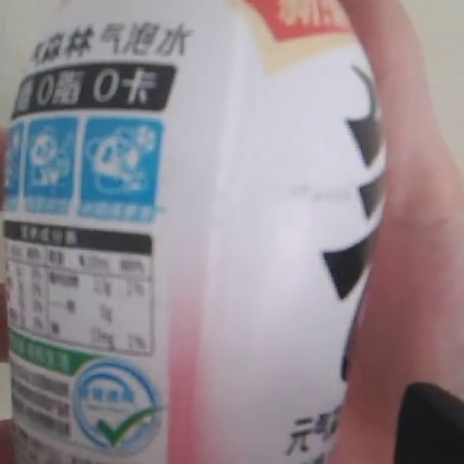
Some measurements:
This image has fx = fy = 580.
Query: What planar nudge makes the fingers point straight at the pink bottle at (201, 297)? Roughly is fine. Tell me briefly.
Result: Roughly 0 cm to the right and 4 cm up.
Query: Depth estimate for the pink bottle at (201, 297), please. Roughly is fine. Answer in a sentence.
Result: The camera is 7 cm from the pink bottle at (201, 297).
